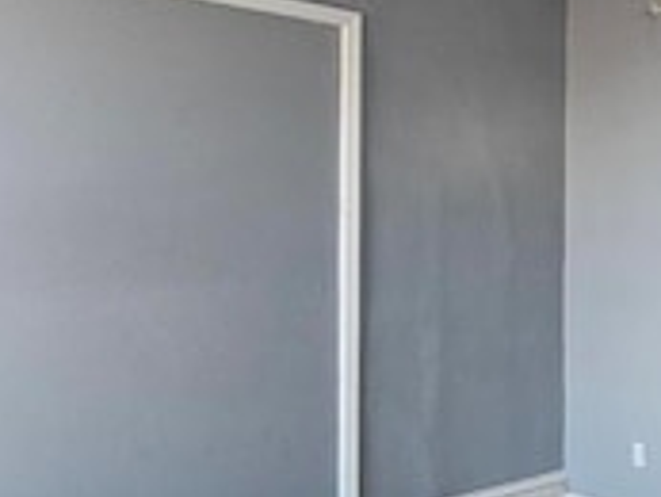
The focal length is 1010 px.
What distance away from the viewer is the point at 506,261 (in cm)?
488

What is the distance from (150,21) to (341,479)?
1.94m

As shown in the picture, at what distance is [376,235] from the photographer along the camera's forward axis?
4.51 m

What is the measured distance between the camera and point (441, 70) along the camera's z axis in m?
4.66

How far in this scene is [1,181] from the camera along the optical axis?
3775 mm

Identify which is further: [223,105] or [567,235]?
[567,235]

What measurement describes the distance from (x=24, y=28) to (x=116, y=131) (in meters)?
0.42

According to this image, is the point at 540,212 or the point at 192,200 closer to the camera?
the point at 192,200

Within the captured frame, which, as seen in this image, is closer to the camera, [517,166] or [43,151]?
[43,151]

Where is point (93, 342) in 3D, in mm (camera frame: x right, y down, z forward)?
(-752, 323, 3932)

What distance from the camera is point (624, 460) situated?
15.6ft

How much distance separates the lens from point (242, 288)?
13.8 ft

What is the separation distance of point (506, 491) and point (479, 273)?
1.07m

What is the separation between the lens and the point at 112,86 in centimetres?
394

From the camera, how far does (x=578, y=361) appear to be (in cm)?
500

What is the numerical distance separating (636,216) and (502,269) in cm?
69

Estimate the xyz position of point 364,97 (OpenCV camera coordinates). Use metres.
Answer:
(0.17, -0.64, 4.46)

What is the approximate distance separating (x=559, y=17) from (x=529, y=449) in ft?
7.10

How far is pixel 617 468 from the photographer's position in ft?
15.8

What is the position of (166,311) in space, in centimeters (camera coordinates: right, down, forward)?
(-54, 23, 405)

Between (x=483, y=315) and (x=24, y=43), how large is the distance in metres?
2.18
